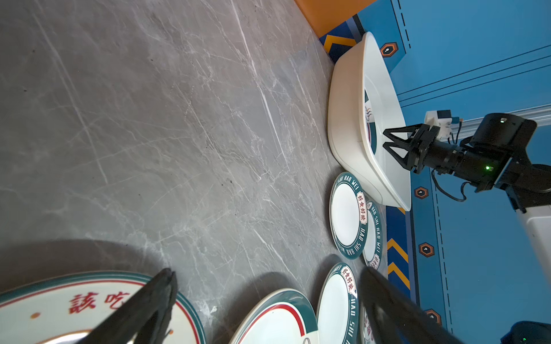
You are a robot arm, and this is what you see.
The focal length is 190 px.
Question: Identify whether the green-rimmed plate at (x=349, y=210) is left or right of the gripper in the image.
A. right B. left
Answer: A.

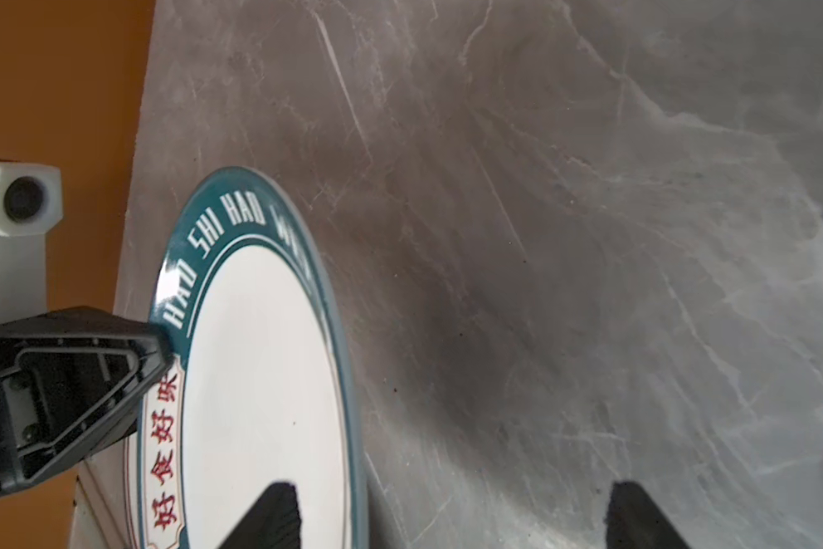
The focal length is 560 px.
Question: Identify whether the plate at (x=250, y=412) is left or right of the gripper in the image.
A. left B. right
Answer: A.

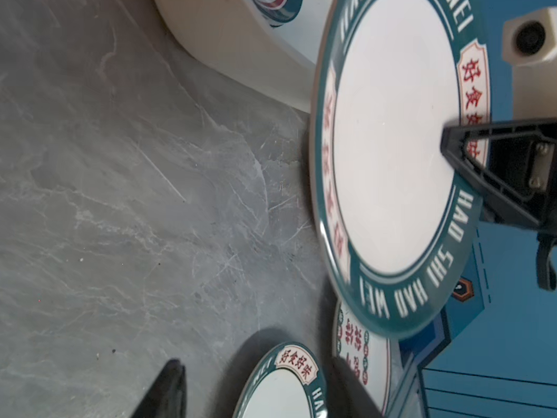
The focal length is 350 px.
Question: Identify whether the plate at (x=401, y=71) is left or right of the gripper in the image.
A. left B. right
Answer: B.

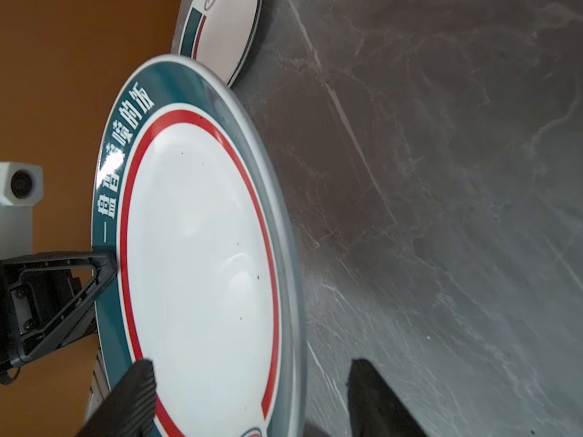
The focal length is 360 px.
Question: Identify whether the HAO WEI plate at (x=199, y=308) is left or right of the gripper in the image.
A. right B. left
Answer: B.

